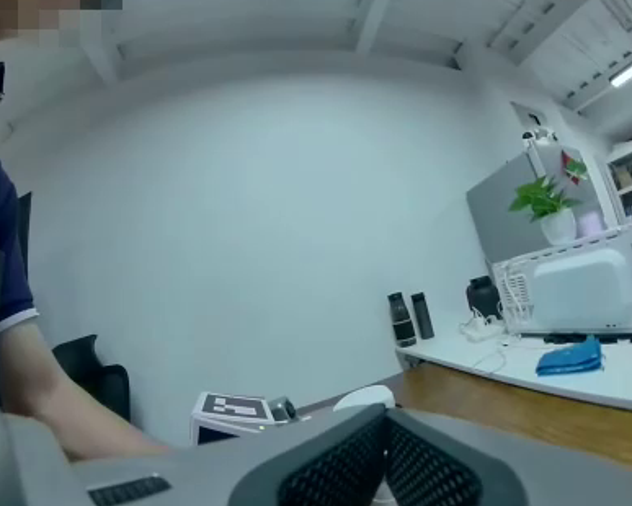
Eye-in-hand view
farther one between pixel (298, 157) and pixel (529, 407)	Pixel (298, 157)
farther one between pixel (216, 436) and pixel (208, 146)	Pixel (208, 146)
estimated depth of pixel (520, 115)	1.32 meters
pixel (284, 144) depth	1.28 meters
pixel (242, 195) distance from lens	1.19 meters
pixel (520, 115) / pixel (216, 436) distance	2.25 meters
